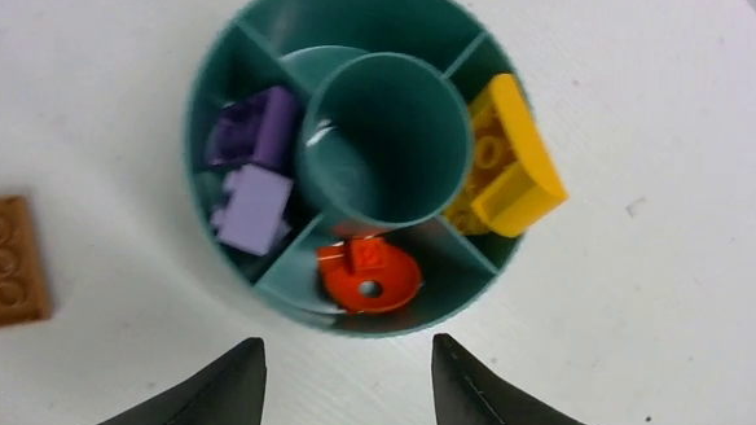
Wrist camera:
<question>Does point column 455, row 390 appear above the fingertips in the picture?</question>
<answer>No.</answer>
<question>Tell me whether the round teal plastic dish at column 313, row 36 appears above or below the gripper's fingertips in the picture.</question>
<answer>The round teal plastic dish at column 313, row 36 appears above the gripper's fingertips in the picture.</answer>
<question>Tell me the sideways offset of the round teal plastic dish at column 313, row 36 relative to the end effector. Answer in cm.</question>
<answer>Estimate: 1.9 cm to the left.</answer>
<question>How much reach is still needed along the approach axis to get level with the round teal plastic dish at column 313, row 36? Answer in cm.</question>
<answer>16.9 cm from the fingertips.</answer>
